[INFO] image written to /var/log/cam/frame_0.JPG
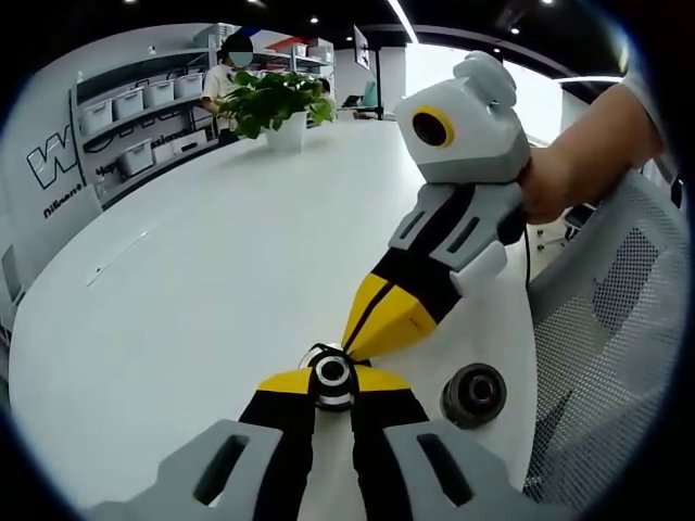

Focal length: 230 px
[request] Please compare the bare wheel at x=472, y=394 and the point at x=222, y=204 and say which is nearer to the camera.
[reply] bare wheel at x=472, y=394
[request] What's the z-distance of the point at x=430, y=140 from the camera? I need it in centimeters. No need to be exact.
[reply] 12
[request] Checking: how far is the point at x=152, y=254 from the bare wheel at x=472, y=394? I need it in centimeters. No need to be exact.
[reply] 41
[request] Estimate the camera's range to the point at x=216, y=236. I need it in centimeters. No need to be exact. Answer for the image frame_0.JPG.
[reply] 28
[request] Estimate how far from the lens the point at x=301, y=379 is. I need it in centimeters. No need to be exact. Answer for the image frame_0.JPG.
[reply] 10
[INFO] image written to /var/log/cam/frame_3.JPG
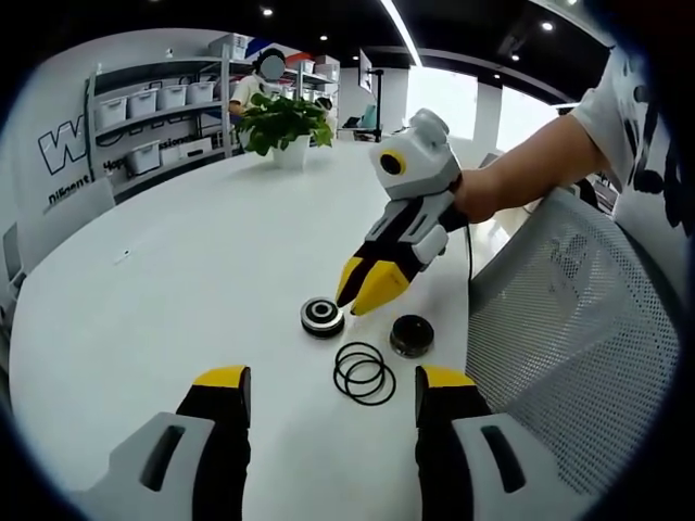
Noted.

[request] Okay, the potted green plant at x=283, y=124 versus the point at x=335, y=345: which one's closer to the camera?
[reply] point at x=335, y=345
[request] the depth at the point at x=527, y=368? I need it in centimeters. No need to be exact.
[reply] 16
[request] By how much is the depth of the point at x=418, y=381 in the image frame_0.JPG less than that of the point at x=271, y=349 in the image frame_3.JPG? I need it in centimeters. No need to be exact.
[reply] 7
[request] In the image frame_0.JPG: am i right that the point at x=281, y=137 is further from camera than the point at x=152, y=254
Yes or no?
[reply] Yes.
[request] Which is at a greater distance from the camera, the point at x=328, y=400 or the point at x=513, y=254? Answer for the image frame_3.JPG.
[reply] point at x=513, y=254
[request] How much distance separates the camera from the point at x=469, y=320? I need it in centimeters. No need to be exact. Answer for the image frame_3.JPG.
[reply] 27
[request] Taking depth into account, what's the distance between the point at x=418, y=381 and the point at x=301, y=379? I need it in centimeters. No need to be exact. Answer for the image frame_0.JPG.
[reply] 8
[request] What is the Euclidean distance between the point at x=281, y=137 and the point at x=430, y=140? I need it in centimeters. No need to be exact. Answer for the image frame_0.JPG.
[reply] 67
